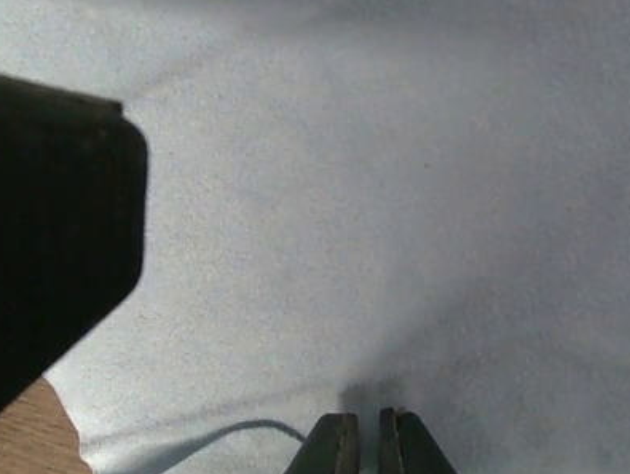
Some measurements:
Input: Can you measure point (428, 326) to point (385, 32)? [cm]
Output: 4.1 cm
Input: Distance of point (385, 32) from camera < 4 cm? (yes/no)
Output: no
Input: Camera distance of point (501, 294)? [cm]
Output: 8.5 cm
Input: Find the depth of point (428, 326). [cm]
Output: 9.0 cm
